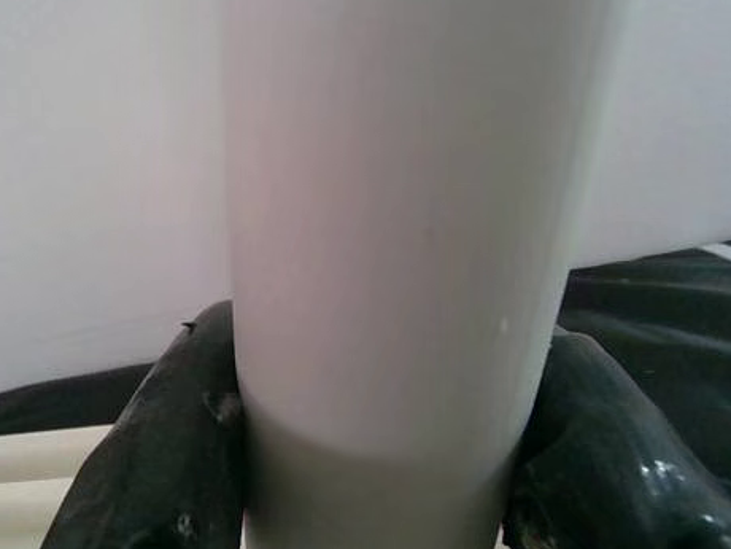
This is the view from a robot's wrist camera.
The spot at (542,532) lies at roughly 6.4 centimetres from the camera.
The tube at (415,215) is at a depth of 5.6 centimetres.
Judging by eye, the spot at (533,113) is 5.6 centimetres from the camera.
The depth of the spot at (70,524) is 5.8 centimetres.
